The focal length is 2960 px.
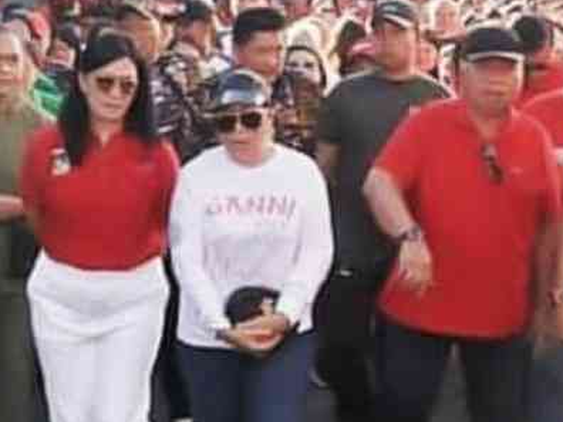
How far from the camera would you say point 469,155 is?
9.80 meters

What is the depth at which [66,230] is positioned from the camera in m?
9.42

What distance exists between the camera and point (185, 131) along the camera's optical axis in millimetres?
12971

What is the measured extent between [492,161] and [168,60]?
4370 millimetres

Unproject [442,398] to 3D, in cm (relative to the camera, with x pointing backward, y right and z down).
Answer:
(-1391, 76, 88)

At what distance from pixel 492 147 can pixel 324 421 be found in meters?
3.46

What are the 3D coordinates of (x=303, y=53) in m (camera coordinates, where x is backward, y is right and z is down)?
(-13.75, 0.10, -0.73)

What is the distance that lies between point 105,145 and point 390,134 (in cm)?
196

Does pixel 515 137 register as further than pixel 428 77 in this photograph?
No

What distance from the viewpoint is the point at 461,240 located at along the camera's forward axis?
9797 millimetres

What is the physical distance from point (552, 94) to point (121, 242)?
2918mm

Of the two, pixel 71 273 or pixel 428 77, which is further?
pixel 428 77

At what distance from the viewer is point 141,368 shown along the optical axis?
955 centimetres

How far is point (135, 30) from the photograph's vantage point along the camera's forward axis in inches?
556

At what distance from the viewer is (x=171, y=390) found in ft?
42.4

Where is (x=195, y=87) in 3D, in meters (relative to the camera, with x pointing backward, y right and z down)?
(-13.47, -0.39, -0.56)

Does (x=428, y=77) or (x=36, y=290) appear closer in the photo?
(x=36, y=290)

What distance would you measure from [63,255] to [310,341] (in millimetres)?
839

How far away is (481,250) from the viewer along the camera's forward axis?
979cm

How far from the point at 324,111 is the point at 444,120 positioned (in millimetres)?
1574

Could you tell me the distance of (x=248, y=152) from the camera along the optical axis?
361 inches
